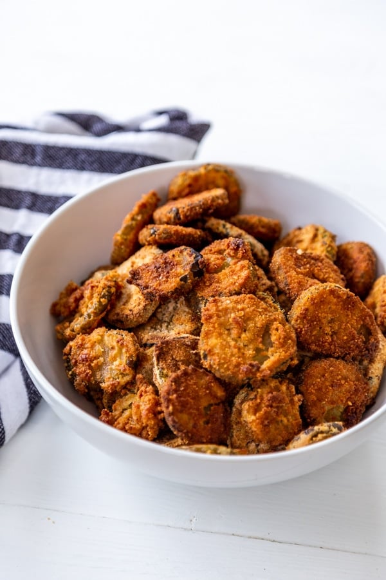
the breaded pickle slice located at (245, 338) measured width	4.1 cm.
